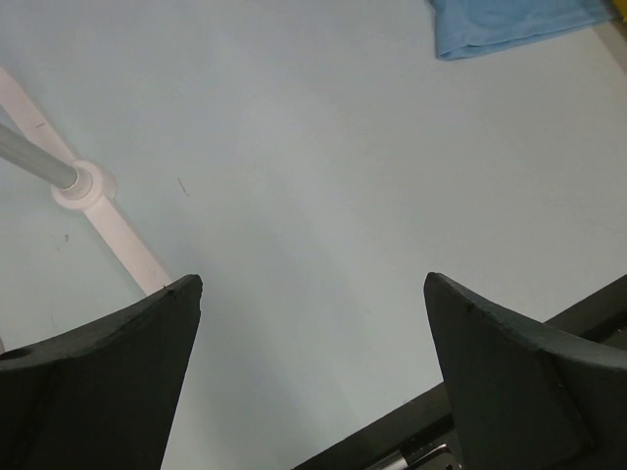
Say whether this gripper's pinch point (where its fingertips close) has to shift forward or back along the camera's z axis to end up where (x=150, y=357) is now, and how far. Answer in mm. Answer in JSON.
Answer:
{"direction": "back", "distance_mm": 44}

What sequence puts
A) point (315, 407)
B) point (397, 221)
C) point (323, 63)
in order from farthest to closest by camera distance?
point (323, 63) → point (397, 221) → point (315, 407)

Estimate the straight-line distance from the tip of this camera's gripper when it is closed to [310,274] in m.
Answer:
0.257

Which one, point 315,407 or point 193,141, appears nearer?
point 315,407

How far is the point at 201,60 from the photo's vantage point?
0.452 metres

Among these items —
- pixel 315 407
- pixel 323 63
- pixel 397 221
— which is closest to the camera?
pixel 315 407

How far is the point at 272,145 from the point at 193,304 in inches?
12.45

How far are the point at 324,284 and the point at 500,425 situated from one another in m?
0.315

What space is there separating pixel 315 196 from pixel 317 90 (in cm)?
12.7

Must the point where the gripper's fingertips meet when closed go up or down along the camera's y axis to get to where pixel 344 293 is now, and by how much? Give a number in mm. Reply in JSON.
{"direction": "down", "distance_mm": 40}

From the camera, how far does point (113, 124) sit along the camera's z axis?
44.0cm

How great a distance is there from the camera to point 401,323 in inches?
15.53

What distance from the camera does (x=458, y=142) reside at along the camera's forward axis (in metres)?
0.427

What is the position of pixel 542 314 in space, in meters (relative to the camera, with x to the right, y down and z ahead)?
(0.234, 0.080, 0.393)

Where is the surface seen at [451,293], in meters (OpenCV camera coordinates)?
(0.043, 0.018, 0.122)

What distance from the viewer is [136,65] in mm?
454

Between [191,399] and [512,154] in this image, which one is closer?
[191,399]

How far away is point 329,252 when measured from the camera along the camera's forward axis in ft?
1.341

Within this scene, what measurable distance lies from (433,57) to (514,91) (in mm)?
101

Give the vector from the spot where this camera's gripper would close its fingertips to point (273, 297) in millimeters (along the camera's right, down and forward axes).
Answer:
(-43, 44, 252)

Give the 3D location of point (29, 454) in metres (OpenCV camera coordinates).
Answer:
(-0.049, 0.037, 0.065)

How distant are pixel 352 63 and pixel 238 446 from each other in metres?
0.435

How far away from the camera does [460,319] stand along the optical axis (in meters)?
0.114

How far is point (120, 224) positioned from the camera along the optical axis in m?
0.402

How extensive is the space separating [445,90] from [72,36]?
1.490 feet

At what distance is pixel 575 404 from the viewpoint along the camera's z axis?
64 mm

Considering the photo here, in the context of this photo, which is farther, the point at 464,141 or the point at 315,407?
the point at 464,141
